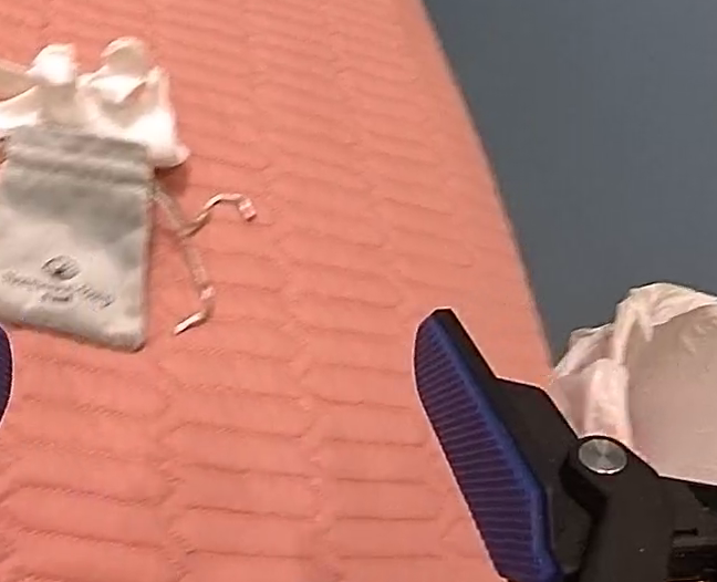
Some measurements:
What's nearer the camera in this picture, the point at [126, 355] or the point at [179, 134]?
point at [126, 355]

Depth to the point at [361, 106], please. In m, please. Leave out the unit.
0.434

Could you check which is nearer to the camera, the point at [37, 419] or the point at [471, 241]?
point at [37, 419]

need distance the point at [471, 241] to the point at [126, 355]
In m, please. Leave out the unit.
0.230

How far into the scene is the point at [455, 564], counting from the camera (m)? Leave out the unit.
0.305

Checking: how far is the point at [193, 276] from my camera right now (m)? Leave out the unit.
0.311

